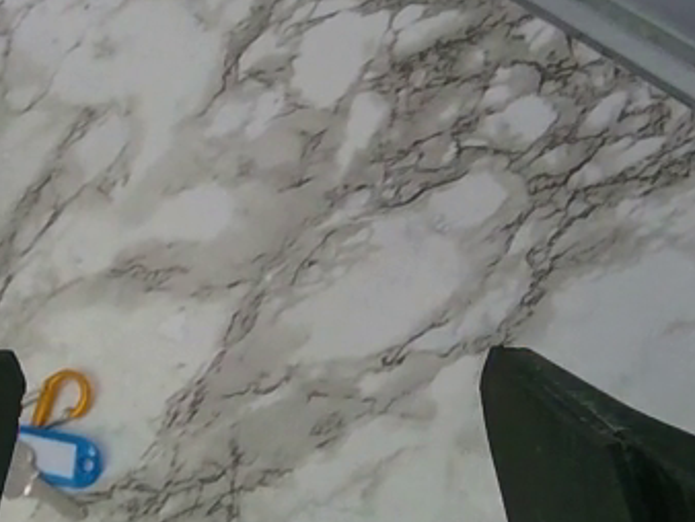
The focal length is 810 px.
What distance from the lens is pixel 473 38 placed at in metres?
0.37

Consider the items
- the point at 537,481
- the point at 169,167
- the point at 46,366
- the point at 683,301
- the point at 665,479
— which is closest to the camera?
the point at 665,479

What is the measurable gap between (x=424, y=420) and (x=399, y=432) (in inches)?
0.42

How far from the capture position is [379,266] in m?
0.34

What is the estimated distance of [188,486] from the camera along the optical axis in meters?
0.33

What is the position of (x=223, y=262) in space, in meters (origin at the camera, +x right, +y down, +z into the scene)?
(-0.056, 0.001, 0.361)

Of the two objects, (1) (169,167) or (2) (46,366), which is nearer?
(2) (46,366)

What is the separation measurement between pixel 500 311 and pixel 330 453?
0.09 metres

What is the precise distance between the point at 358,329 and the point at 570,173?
0.11m

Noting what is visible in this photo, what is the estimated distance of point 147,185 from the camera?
38.6cm

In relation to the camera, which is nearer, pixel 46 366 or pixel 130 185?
pixel 46 366

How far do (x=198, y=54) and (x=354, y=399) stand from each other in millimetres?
200

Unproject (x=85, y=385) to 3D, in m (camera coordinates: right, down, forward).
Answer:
(-0.114, 0.054, 0.345)

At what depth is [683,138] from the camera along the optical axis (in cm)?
33.3

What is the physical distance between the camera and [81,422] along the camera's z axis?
1.138ft

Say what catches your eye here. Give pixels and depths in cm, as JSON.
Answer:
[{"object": "blue-tagged key", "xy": [62, 463], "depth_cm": 33.7}, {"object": "orange clip", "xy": [58, 395], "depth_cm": 35.3}]

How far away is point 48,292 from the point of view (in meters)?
0.38

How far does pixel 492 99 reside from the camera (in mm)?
360
